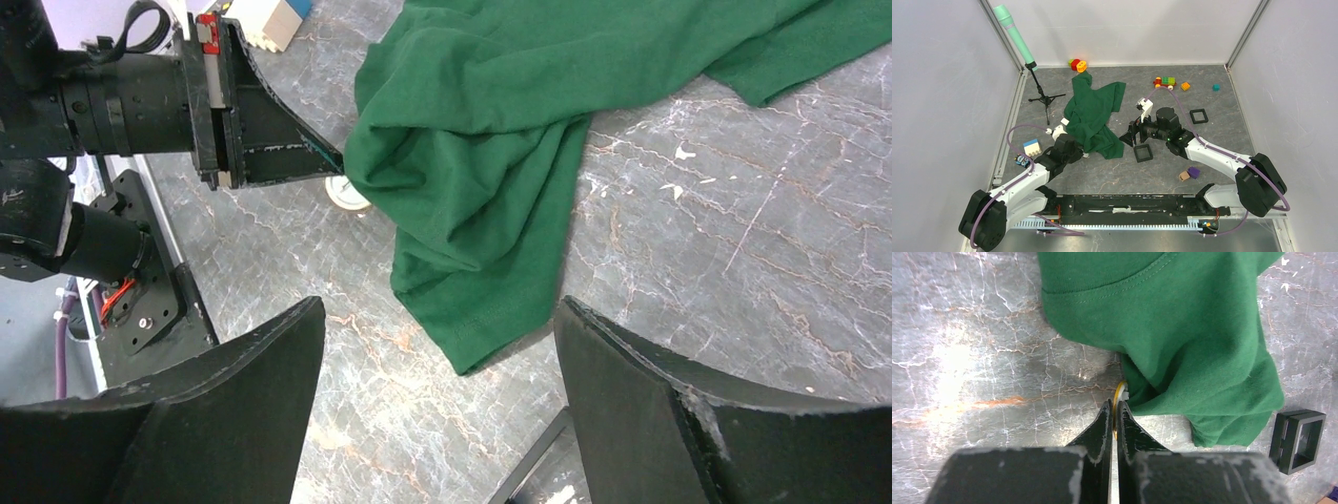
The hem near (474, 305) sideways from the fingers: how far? It comes to 0.8 inches right.
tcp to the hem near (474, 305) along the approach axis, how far Looks like 2.9 inches.
